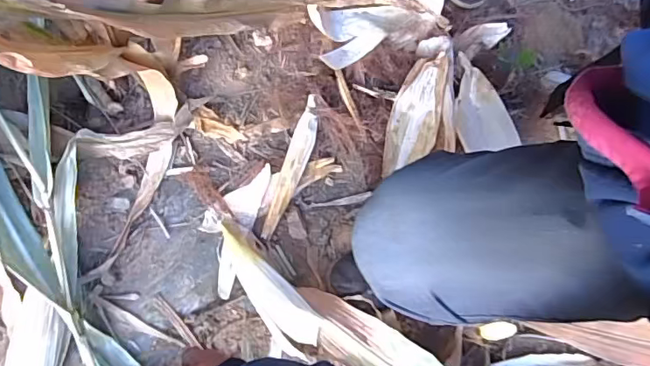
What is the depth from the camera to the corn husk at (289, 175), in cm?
77.6
